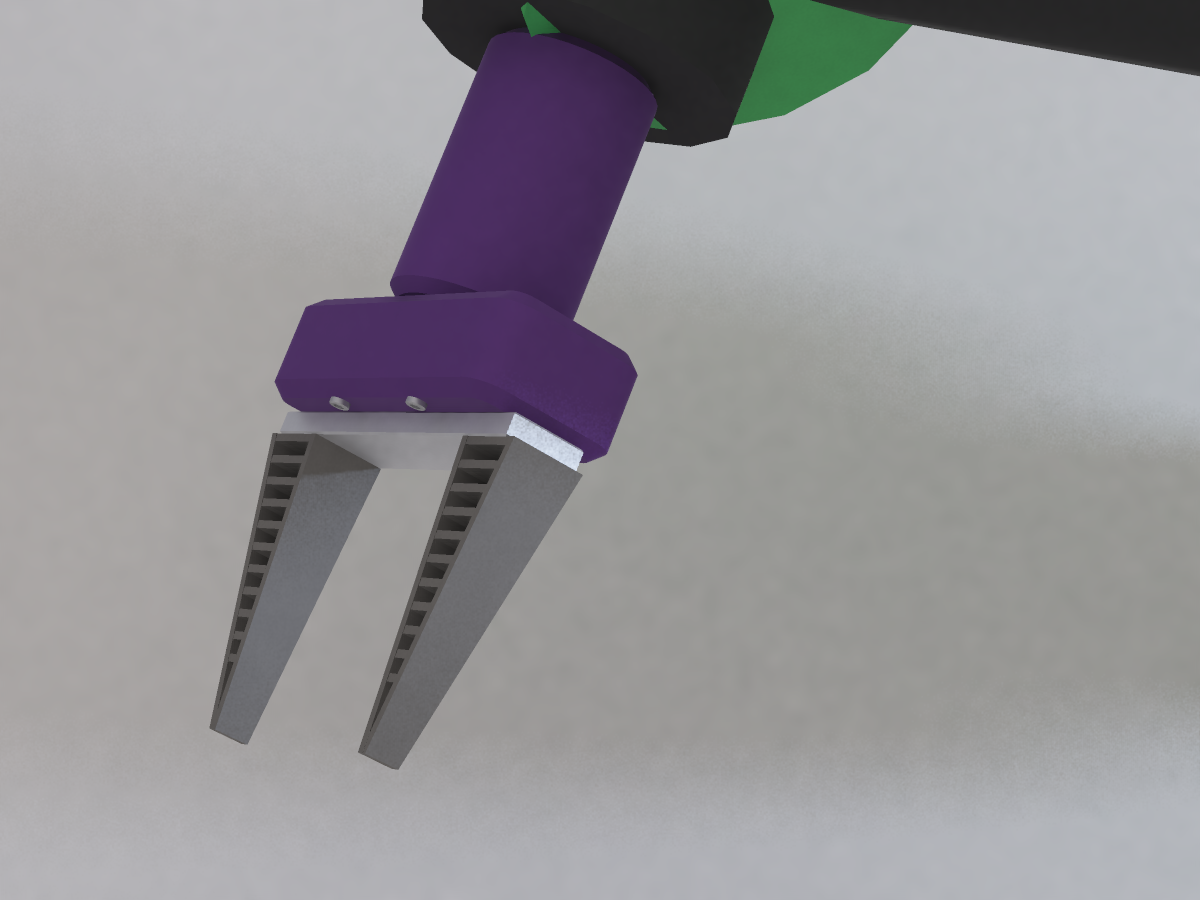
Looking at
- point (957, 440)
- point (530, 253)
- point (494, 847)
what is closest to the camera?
point (530, 253)

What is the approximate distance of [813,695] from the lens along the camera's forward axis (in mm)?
941

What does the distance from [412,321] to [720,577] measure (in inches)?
8.00

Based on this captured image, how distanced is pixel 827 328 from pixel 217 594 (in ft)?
0.647

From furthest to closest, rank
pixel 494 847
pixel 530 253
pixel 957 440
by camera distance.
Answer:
pixel 957 440 → pixel 494 847 → pixel 530 253

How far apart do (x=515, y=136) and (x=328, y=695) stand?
20.9 centimetres

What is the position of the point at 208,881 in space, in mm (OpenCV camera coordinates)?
(-103, 114, 910)

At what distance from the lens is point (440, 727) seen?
93.7 centimetres

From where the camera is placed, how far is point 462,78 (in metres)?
1.082

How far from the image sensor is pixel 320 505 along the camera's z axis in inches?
32.46

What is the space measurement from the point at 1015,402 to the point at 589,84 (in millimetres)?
243

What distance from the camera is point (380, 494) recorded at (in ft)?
3.231

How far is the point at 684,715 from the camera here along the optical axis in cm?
93.8

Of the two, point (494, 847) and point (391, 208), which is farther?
point (391, 208)

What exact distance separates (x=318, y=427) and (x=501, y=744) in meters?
0.145

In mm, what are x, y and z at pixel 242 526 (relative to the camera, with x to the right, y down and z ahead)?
(-101, 22, 979)

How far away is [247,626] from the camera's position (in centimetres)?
81.5

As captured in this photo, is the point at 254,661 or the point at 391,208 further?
the point at 391,208

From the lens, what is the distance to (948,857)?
35.81 inches

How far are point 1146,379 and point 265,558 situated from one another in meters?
0.300

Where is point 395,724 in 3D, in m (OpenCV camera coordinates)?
(-0.045, 0.060, 0.755)

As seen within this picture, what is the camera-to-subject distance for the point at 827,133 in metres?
1.065
